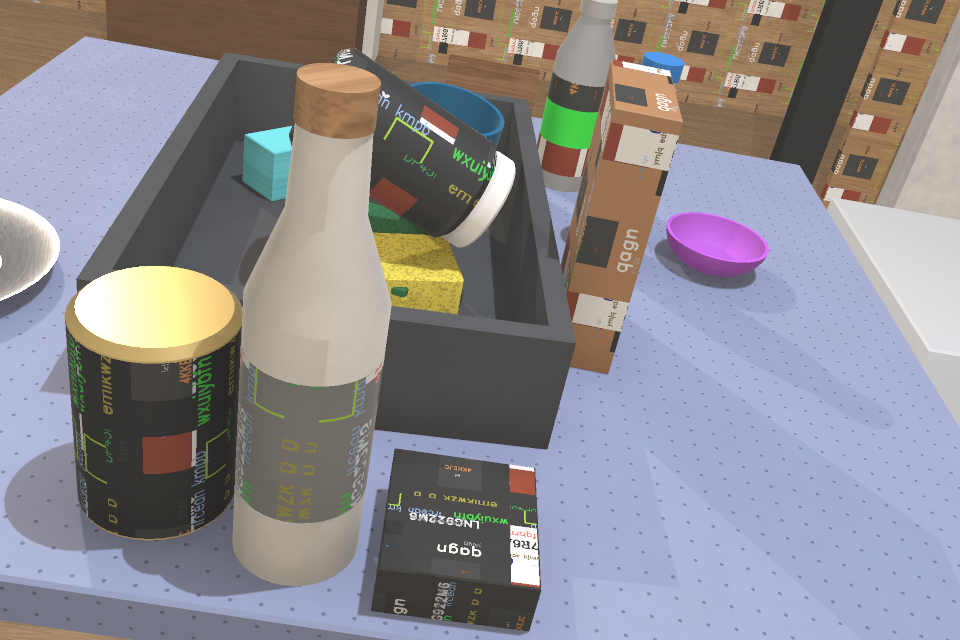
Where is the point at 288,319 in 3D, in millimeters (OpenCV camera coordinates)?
(-73, 0, 366)

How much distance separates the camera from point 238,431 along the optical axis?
1.361 ft

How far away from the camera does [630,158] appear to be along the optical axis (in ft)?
1.807

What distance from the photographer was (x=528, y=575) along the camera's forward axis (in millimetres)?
431

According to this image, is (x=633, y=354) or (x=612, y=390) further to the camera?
(x=633, y=354)

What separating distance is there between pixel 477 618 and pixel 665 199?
54.9 centimetres

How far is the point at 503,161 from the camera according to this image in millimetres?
616

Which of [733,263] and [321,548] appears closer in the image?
[321,548]

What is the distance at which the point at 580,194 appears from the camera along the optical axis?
0.648 metres

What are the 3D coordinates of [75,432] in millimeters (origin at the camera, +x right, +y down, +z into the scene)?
(-181, 50, 428)

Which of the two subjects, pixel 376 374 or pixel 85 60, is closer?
pixel 376 374

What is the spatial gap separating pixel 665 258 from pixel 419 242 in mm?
237

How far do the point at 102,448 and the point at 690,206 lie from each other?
61.5cm

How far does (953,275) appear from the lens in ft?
5.861

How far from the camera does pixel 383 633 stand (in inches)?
16.79

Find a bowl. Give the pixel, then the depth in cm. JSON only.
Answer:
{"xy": [715, 243], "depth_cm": 81.2}

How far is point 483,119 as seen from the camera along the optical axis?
0.738m

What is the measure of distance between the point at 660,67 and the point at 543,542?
0.366 m
